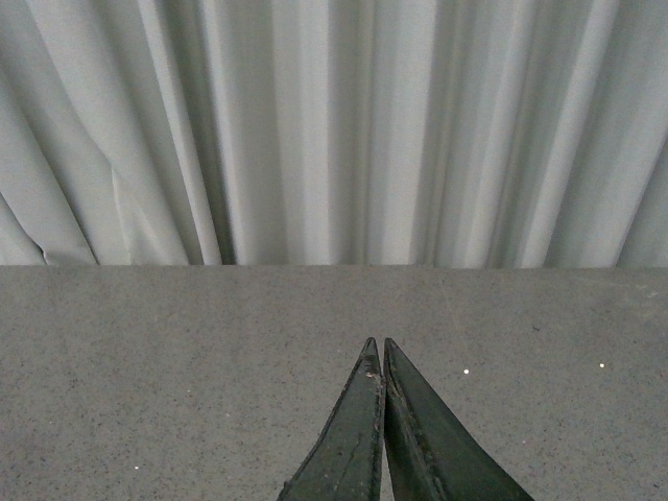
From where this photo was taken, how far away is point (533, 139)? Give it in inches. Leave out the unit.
24.0
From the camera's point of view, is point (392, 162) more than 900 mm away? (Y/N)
N.
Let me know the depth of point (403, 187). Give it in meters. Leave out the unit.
0.630
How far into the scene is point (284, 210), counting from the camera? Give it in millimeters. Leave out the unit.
696
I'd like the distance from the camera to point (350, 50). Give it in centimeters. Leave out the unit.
55.3
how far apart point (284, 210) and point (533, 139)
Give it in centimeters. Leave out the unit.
40.0
